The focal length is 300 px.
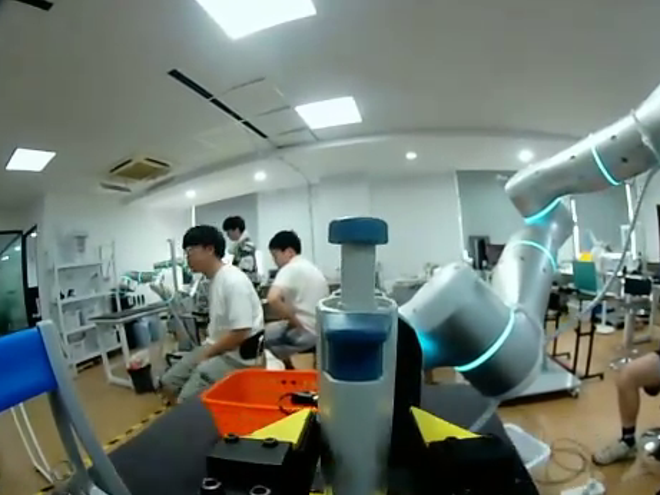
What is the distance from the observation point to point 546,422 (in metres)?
1.261

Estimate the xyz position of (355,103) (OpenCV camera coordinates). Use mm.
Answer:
(231, -1500, 2891)

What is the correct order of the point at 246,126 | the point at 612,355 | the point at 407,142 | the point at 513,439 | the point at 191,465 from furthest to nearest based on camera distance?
the point at 407,142 → the point at 246,126 → the point at 612,355 → the point at 513,439 → the point at 191,465

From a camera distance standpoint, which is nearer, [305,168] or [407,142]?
[407,142]

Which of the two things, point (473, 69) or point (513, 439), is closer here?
point (513, 439)

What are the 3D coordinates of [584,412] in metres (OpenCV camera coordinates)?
(1.636, 0.993, 1.213)

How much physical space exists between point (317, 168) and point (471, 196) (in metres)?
2.752

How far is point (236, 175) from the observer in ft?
14.850

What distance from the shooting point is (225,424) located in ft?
1.417

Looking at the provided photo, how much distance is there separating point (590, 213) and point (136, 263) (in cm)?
858.1

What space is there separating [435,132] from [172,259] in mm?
3359

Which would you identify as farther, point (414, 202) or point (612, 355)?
point (414, 202)

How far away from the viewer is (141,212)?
16.283ft

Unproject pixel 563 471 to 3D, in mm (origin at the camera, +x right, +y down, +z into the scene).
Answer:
(1098, 1012, 809)

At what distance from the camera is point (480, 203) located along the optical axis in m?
4.981

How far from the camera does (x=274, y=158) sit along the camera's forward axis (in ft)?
13.184

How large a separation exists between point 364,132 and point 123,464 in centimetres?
387.0

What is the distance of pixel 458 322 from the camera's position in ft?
0.941

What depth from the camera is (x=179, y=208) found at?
6040 mm

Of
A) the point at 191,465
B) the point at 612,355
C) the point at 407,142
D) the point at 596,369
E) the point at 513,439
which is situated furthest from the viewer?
the point at 407,142

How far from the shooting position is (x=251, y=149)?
3849 mm

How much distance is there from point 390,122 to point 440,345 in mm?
3505

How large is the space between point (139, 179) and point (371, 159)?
11.605 ft
